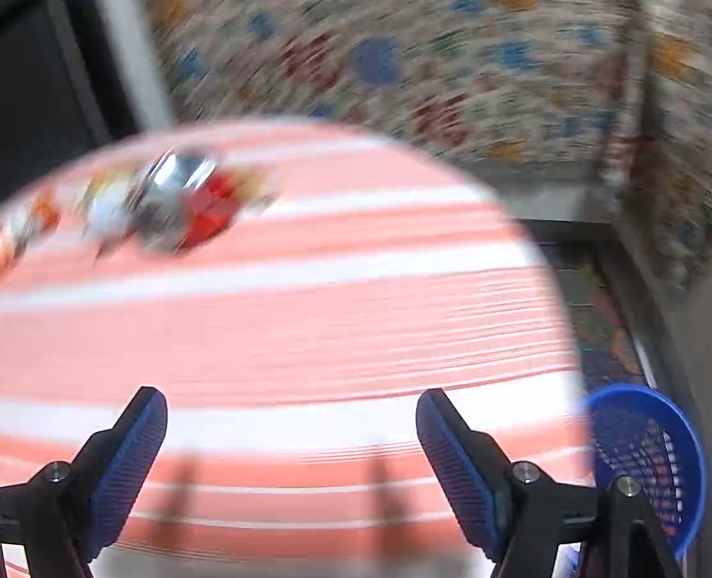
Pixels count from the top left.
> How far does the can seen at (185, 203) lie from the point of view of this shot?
25.2 cm.
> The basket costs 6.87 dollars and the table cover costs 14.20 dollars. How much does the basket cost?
The basket costs 6.87 dollars.
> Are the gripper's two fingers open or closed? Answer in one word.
Open
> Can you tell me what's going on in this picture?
A two-fingered gripper hovers over a rounded table with a striped covering, where a few shiny, colorful items lie near the far left edge, with a patterned wall behind.
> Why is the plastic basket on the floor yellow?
It's blue, not yellow.
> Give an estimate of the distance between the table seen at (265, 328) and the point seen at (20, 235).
28.0 cm.
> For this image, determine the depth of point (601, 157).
70.5 cm.
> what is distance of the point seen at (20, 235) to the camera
27.3 cm.
